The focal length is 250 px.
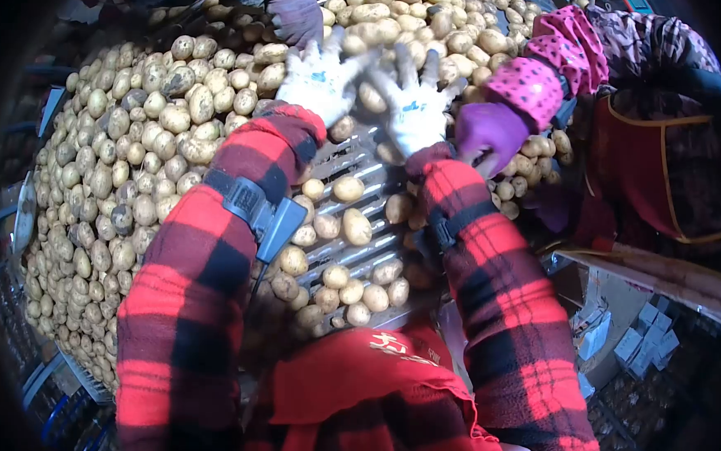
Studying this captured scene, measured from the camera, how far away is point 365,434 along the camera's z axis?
12.6 centimetres

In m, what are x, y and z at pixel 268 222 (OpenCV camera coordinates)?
(-0.093, -0.004, 0.243)

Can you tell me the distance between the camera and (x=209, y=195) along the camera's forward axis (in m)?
0.20

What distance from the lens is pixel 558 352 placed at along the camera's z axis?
14.7cm

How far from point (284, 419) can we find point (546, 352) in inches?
8.57

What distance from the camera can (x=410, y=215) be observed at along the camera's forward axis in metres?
0.42

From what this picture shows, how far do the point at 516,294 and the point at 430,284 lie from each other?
10.22 inches

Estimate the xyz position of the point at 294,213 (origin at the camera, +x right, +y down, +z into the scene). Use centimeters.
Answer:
(-6.8, -1.3, 25.4)

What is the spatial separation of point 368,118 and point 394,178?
0.368 ft

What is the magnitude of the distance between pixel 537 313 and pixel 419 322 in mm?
321

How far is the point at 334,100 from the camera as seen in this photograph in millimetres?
293

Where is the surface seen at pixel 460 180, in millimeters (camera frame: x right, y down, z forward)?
(115, -54, 275)

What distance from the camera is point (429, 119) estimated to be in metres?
0.33

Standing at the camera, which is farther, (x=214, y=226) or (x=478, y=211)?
(x=478, y=211)

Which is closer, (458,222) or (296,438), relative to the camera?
(296,438)

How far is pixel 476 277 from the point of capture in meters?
0.24

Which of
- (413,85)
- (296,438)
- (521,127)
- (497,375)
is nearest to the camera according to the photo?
(296,438)

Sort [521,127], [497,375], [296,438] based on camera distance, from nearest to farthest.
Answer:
[296,438]
[497,375]
[521,127]

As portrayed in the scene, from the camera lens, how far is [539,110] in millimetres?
234

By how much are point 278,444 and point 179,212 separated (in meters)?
0.20

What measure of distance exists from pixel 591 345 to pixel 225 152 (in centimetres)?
289.6

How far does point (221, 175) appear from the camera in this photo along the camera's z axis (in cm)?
21.1
